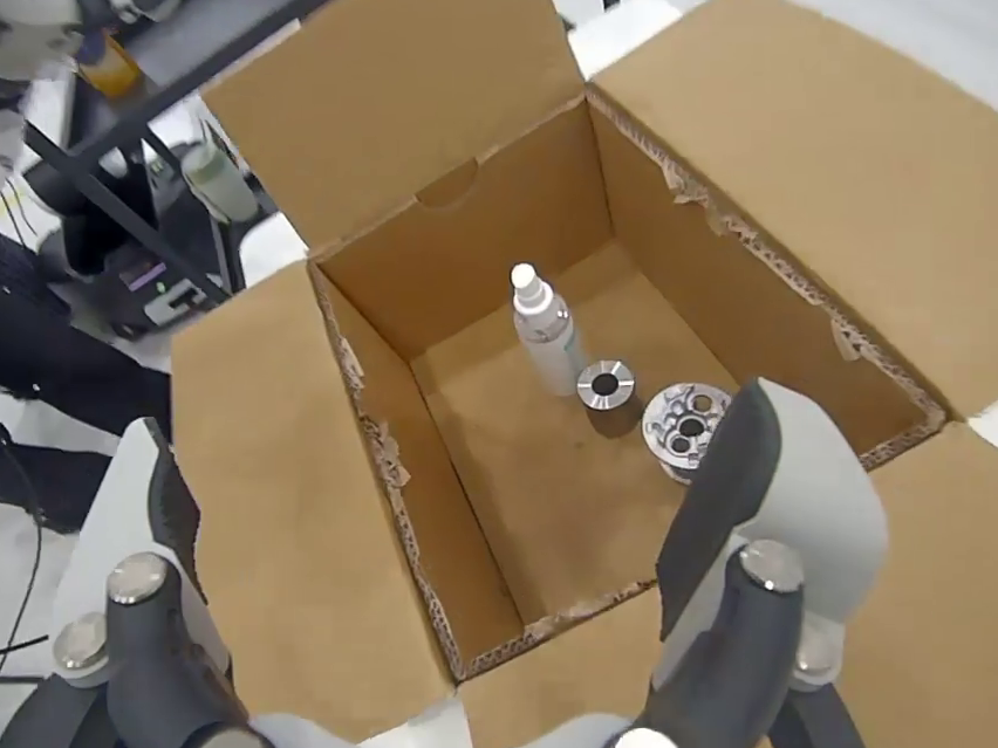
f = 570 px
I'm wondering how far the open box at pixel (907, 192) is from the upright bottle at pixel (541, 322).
0.204 metres.

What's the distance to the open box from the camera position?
0.256 metres.

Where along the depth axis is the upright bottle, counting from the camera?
0.365 metres.

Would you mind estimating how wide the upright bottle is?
0.038 metres.

